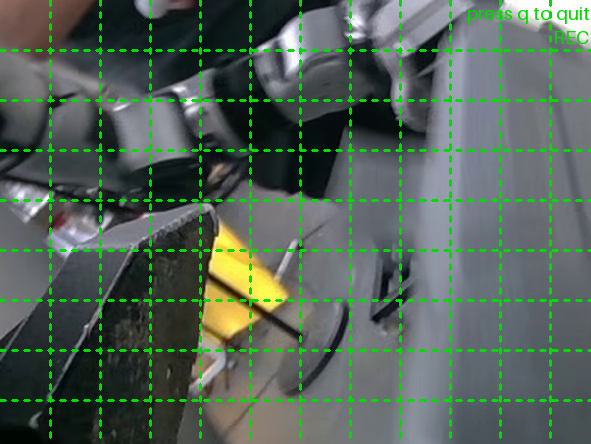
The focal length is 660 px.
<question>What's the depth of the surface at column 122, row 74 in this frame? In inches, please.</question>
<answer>Measured from the camera, the surface at column 122, row 74 is 34.5 inches away.</answer>
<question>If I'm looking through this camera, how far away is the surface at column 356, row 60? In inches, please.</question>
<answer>The depth of the surface at column 356, row 60 is 15.6 inches.</answer>
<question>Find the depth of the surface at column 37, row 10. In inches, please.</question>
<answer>The surface at column 37, row 10 lies at roughly 20.9 inches from the camera.</answer>
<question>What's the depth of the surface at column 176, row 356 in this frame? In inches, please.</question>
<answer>The z-distance from the camera to the surface at column 176, row 356 is 3.4 inches.</answer>
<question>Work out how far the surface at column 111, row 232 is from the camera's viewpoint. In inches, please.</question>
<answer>Relative to the camera, the surface at column 111, row 232 sits at a depth of 3.3 inches.</answer>
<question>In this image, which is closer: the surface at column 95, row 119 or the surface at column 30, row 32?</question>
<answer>Measured from the camera, the closer of the surface at column 95, row 119 and the surface at column 30, row 32 is the surface at column 95, row 119.</answer>
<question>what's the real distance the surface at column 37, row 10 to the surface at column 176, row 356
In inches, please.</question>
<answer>The actual distance between the surface at column 37, row 10 and the surface at column 176, row 356 is close to 20.3 inches.</answer>
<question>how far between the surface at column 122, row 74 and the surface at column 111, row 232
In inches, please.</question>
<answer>The distance of the surface at column 122, row 74 from the surface at column 111, row 232 is about 33.1 inches.</answer>
